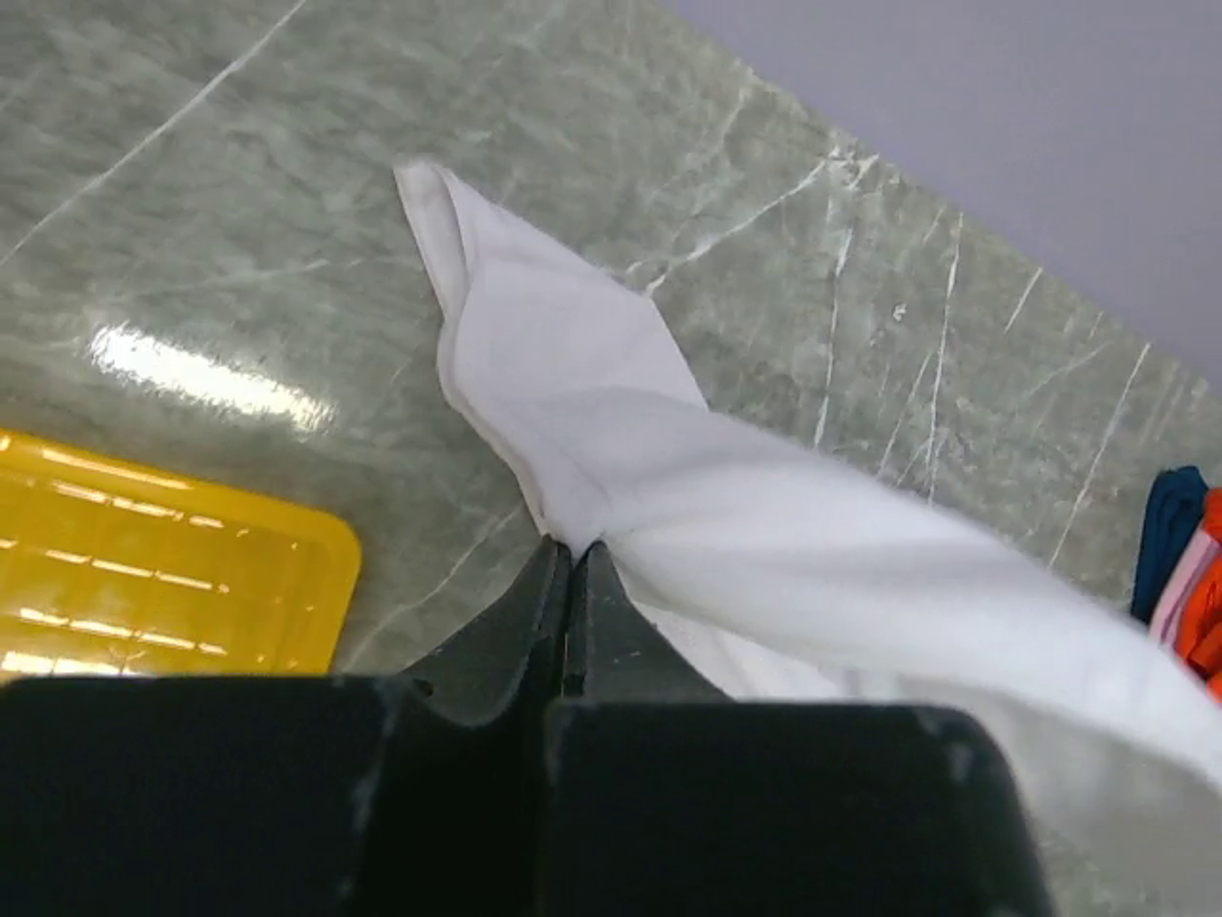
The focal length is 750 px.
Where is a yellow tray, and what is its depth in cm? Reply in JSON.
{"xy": [138, 572], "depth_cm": 31.8}
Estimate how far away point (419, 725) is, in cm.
4.1
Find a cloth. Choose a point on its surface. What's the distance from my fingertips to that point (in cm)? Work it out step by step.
Where the fingertips would meet: pixel (578, 552), depth: about 14.9 cm
Cloth: pixel (1177, 491), depth: about 62.4 cm
Forward = object depth - fingertip depth = 62.4 - 14.9 = 47.5 cm
Right of the fingertips: about 48.6 cm
Down from the fingertips: about 0.7 cm
Straight-line distance = sqrt(forward^2 + right^2 + down^2) = sqrt(47.5^2 + 48.6^2 + 0.7^2) = 68.0 cm
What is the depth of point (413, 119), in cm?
36.2
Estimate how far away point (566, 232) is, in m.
0.398
